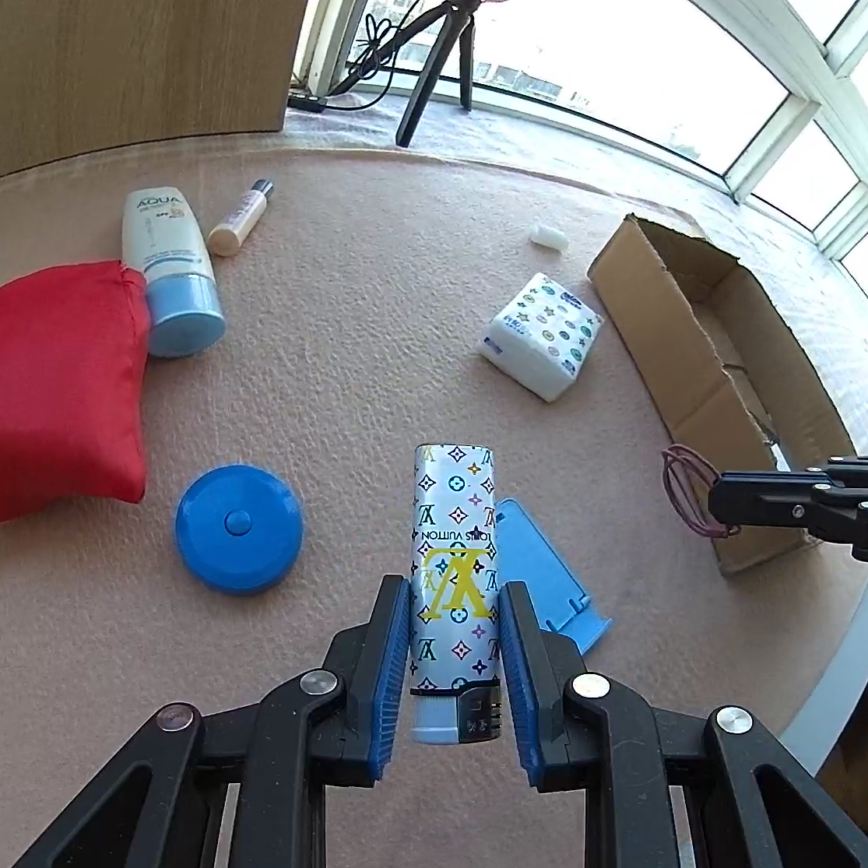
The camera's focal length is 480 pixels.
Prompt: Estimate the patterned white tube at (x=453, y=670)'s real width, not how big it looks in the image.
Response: approx. 2.2 cm

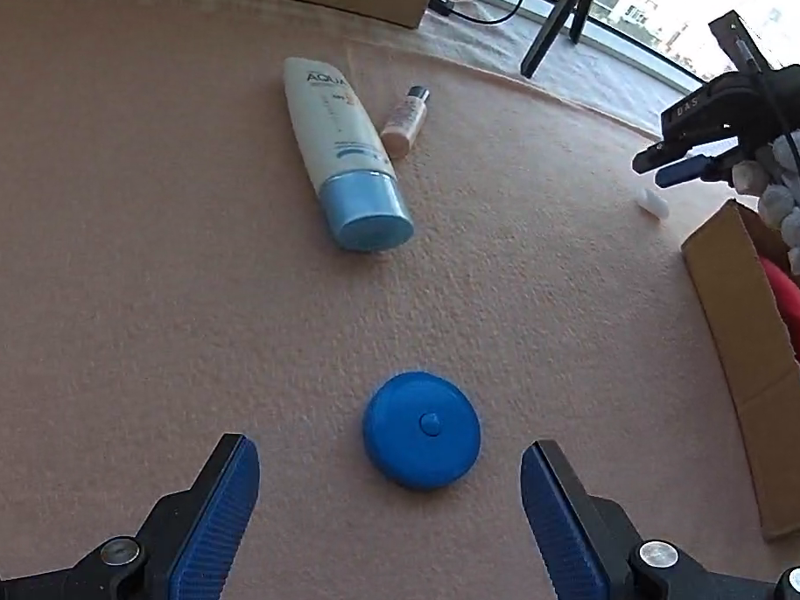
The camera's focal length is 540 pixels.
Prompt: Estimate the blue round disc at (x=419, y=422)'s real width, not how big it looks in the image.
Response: approx. 5.0 cm

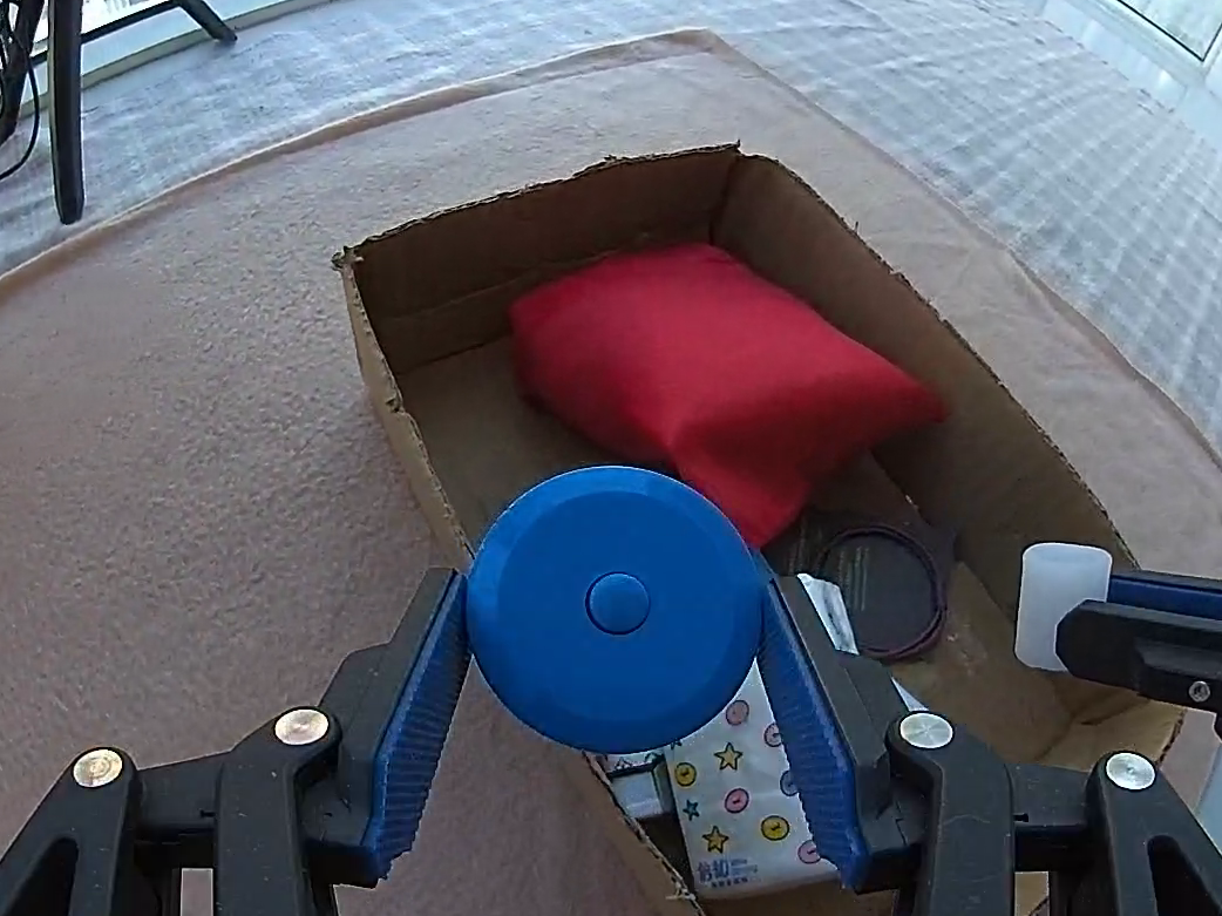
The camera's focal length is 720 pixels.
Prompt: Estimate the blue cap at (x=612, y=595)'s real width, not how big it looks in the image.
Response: approx. 4.8 cm

